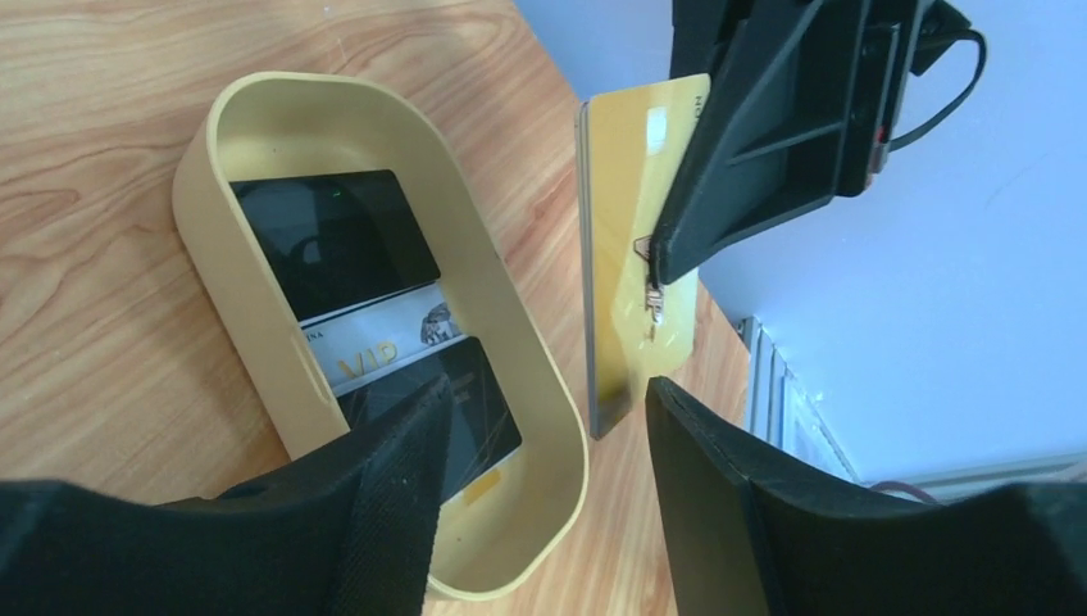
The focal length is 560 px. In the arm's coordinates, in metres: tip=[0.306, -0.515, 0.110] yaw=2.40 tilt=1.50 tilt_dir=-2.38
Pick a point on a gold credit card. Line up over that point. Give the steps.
Gold credit card: pixel (636, 122)
Going straight down, the gripper lands at: (550, 382)
Error right in the picture ≈ -0.028 m, ignoring height (the point only appears right of the landing spot because of the viewpoint)
Error up in the picture ≈ 0.035 m
Picture right, in the arm's axes = (cos(yaw), sin(yaw)) = (cos(2.40), sin(2.40)) = (-0.737, 0.675)
Picture up, in the arm's axes = (-sin(yaw), cos(yaw)) = (-0.675, -0.737)
Move = error right × picture right + error up × picture up = -0.028 × (-0.737, 0.675) + 0.035 × (-0.675, -0.737) = (-0.003, -0.045) m
Target = tip + move = (0.306, -0.515) + (-0.003, -0.045) = (0.303, -0.560) m
Length of the move = √((-0.003)² + (-0.045)²) = 0.045 m
Already lined up (within 0.02 m)? 0.045 ≥ 0.02, so no
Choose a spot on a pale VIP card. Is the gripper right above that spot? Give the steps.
Pale VIP card: pixel (368, 340)
Going straight down, the gripper lands at: (550, 382)
Error right in the picture ≈ -0.015 m
Error up in the picture ≈ 0.042 m
Picture right, in the arm's axes = (cos(yaw), sin(yaw)) = (cos(2.40), sin(2.40)) = (-0.737, 0.675)
Picture up, in the arm's axes = (-sin(yaw), cos(yaw)) = (-0.675, -0.737)
Move = error right × picture right + error up × picture up = -0.015 × (-0.737, 0.675) + 0.042 × (-0.675, -0.737) = (-0.017, -0.041) m
Target = tip + move = (0.306, -0.515) + (-0.017, -0.041) = (0.289, -0.556) m
Length of the move = √((-0.017)² + (-0.041)²) = 0.044 m
Lined up (within 0.02 m)? 0.044 ≥ 0.02, so no
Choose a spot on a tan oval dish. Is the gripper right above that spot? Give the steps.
Tan oval dish: pixel (296, 125)
Going straight down, the gripper lands at: (550, 382)
Error right in the picture ≈ -0.069 m
Error up in the picture ≈ 0.110 m
Picture right, in the arm's axes = (cos(yaw), sin(yaw)) = (cos(2.40), sin(2.40)) = (-0.737, 0.675)
Picture up, in the arm's axes = (-sin(yaw), cos(yaw)) = (-0.675, -0.737)
Move = error right × picture right + error up × picture up = -0.069 × (-0.737, 0.675) + 0.110 × (-0.675, -0.737) = (-0.023, -0.128) m
Target = tip + move = (0.306, -0.515) + (-0.023, -0.128) = (0.283, -0.643) m
Length of the move = √((-0.023)² + (-0.128)²) = 0.130 m
Lined up (within 0.02 m)? 0.130 ≥ 0.02, so no
